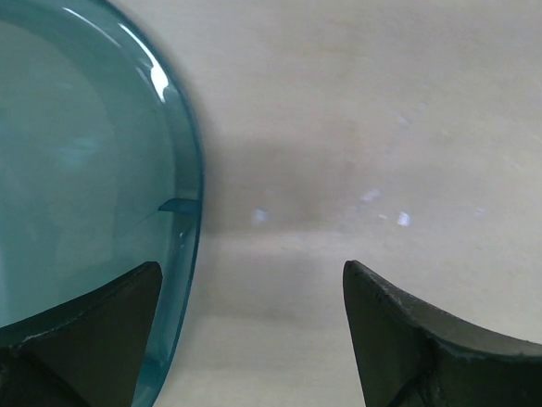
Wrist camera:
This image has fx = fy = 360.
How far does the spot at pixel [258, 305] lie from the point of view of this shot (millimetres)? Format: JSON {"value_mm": 191}
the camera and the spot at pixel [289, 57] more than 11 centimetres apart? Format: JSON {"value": true}
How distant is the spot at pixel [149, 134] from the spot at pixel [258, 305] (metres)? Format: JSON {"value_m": 0.102}
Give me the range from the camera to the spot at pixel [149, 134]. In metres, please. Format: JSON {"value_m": 0.158}
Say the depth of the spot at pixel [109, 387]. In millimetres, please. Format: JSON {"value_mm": 100}
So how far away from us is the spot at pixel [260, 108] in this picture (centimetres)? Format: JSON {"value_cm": 15.7}
